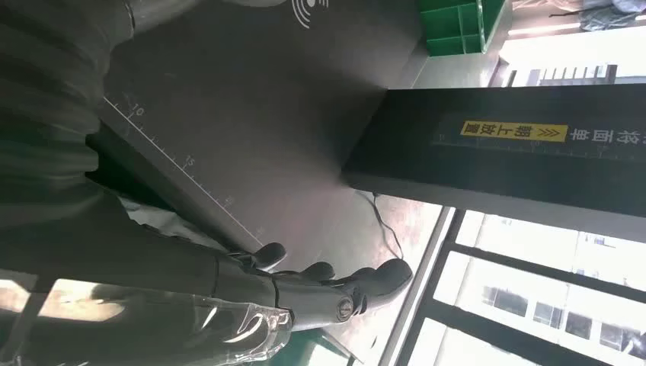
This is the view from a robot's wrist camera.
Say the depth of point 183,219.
0.276 m
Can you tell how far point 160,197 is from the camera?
0.257 m
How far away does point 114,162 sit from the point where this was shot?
0.225 m
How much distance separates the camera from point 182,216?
0.273 m
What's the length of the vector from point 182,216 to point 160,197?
0.025 m
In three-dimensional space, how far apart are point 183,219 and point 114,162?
0.073 m
